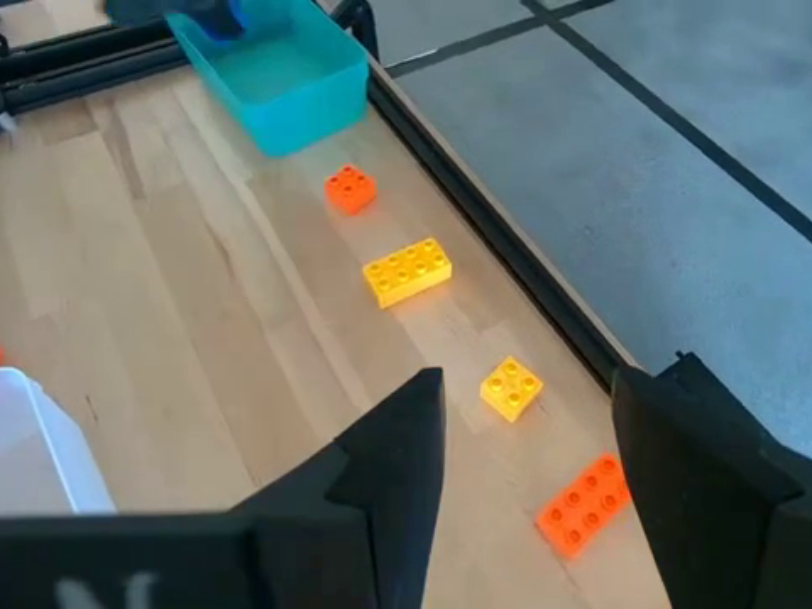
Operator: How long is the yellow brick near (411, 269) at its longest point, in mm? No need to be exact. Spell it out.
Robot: sixty-three millimetres
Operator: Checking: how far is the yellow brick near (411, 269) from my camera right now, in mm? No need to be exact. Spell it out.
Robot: four hundred forty-three millimetres
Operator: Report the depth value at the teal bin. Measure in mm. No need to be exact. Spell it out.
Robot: five hundred eighty-one millimetres
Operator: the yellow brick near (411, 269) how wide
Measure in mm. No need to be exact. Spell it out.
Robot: thirty-six millimetres
